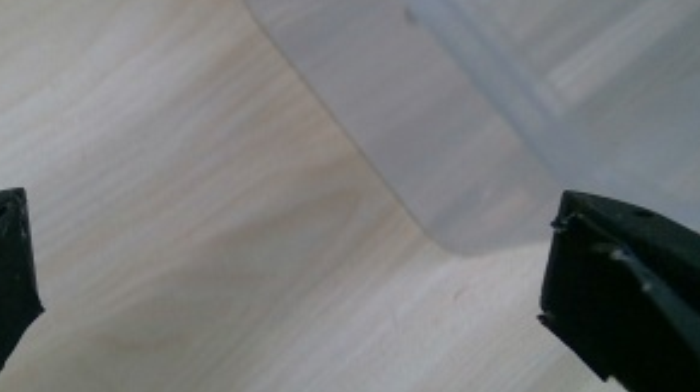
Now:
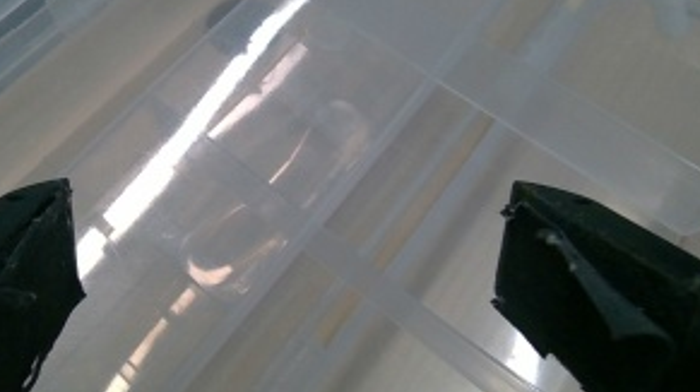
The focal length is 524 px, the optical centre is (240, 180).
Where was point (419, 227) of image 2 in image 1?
out of view
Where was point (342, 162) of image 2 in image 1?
out of view
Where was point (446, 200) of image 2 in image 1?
out of view
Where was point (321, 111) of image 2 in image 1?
out of view
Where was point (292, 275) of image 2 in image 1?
out of view
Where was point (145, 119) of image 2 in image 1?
out of view
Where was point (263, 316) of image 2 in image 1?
out of view
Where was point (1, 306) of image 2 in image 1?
on the gripper
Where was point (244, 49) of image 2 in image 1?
out of view
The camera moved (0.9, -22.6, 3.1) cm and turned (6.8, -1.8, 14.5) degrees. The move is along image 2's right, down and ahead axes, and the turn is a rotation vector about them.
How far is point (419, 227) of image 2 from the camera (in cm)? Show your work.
Same point in image 1: out of view, so can't triangulate
Depth ~ 28.4 cm
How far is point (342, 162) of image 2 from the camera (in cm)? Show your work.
Same point in image 1: out of view, so can't triangulate
Depth ~ 30.0 cm
